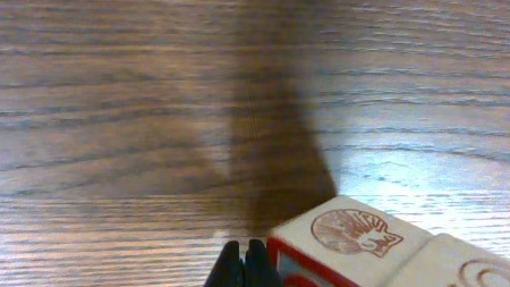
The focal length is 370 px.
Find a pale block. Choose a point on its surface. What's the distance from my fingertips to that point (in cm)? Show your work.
Where the fingertips would meet: at (244, 260), depth ≈ 9.5 cm
Pale block: at (339, 248), depth ≈ 8.6 cm
Ahead = object depth - fingertip depth = 8.6 - 9.5 = -0.9 cm
Right of the fingertips ≈ 2.2 cm
Down from the fingertips ≈ -0.6 cm
Straight-line distance = √(ahead² + right² + down²) = √((-0.9)² + 2.2² + (-0.6)²) = 2.5 cm
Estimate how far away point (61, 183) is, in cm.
9.0
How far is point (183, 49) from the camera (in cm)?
8.8
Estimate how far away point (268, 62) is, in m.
0.094
